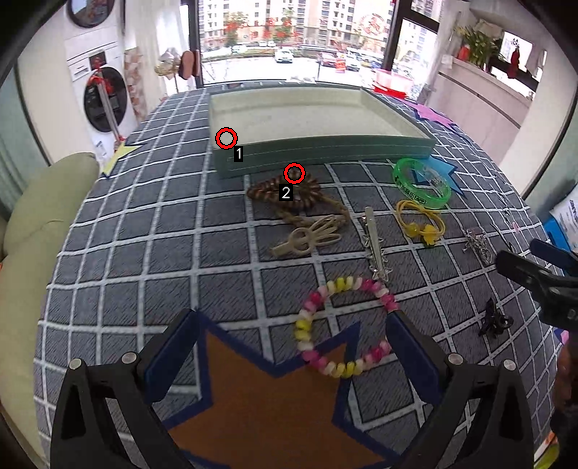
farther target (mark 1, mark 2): mark 1
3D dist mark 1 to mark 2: 132 mm
